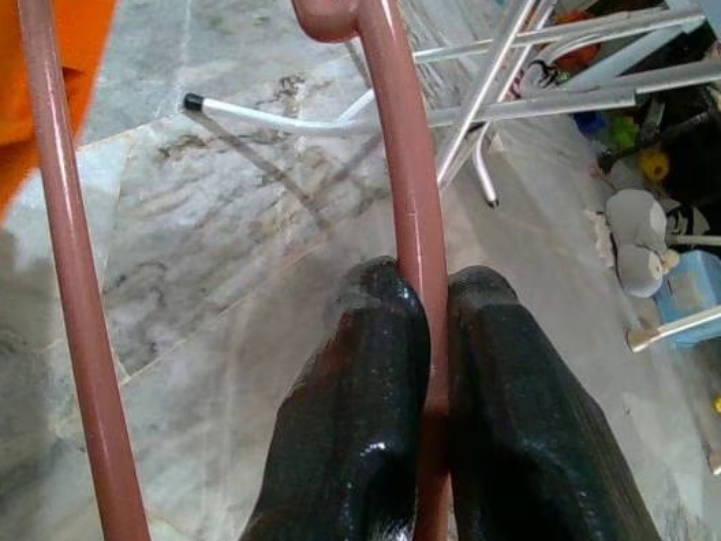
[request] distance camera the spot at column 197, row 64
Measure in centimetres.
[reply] 95.0 cm
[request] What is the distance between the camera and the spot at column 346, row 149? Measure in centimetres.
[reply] 112.9 cm
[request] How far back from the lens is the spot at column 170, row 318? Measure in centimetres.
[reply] 79.4 cm
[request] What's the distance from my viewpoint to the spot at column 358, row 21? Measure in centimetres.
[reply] 8.9 cm
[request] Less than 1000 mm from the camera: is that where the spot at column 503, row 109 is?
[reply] yes
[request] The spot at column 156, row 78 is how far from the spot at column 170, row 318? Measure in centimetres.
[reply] 39.6 cm
